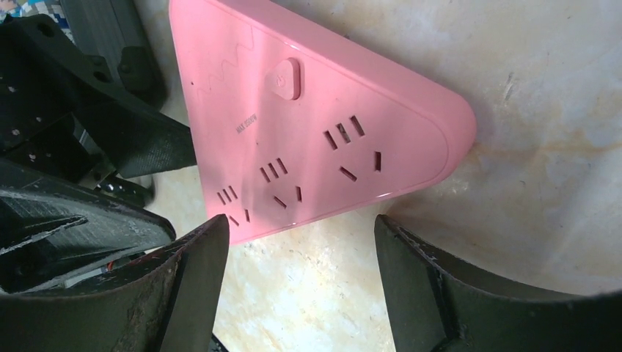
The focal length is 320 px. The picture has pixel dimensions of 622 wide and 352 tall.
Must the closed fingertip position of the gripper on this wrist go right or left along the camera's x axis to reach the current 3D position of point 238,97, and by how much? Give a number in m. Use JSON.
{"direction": "left", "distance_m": 0.027}

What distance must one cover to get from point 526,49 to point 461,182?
5.0 centimetres

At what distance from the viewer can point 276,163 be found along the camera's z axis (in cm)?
13.7

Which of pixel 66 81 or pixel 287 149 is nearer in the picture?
pixel 287 149

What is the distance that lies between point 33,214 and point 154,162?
0.242 ft

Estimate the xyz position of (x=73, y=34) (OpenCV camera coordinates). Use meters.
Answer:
(-0.157, -0.094, 0.206)

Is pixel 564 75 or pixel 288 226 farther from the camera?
pixel 288 226

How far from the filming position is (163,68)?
0.819 ft

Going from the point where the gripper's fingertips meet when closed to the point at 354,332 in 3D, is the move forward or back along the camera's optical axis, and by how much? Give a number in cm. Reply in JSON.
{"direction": "forward", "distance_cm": 3.0}

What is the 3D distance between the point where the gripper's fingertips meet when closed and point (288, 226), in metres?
0.008

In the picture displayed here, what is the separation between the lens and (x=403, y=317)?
106 millimetres

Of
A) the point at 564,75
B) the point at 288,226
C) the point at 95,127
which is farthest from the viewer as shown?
the point at 95,127

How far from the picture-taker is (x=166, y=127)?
17.9 cm

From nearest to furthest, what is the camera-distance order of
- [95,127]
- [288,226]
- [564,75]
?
[564,75] < [288,226] < [95,127]

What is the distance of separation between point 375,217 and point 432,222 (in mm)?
27

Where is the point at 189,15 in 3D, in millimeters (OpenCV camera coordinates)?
(-51, -68, 132)

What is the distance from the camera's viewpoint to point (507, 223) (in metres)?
0.116

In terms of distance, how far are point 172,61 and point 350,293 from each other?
209 millimetres

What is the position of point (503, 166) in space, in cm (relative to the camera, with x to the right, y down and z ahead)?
(6.9, -0.4, 11.3)

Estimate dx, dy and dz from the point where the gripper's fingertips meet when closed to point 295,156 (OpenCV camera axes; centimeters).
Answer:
(-0.3, -2.9, -2.0)

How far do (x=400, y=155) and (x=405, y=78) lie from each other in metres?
0.025

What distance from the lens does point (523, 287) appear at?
7.0 cm

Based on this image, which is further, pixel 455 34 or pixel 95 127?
pixel 95 127

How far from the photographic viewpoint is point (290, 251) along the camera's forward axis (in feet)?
0.655

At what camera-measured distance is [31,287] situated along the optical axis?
0.469 feet

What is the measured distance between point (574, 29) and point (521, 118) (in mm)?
28

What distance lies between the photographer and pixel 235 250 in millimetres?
241
